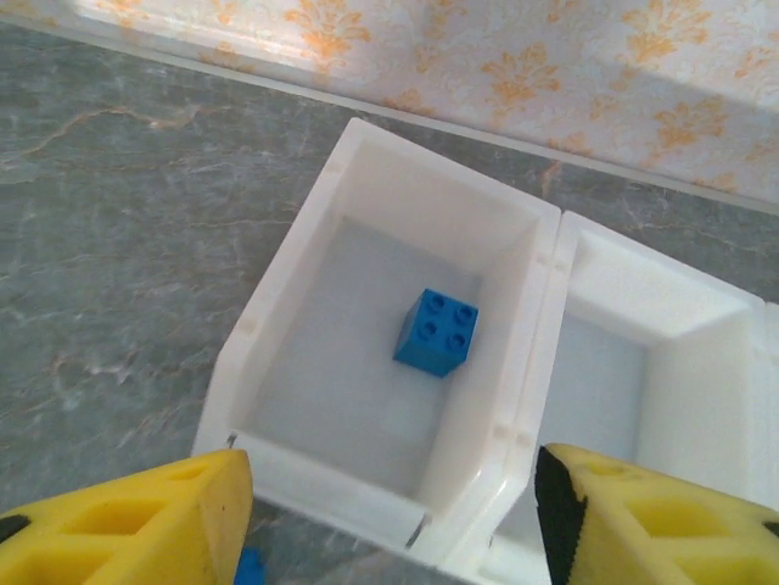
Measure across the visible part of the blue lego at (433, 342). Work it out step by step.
Real size ~ 4.4 cm
Edge pixels: (423, 369), (451, 299)
Size in pixels = sqrt((451 - 423)**2 + (369 - 299)**2) = 75 px
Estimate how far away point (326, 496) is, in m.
0.21
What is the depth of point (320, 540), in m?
0.24
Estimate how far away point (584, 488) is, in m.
0.07
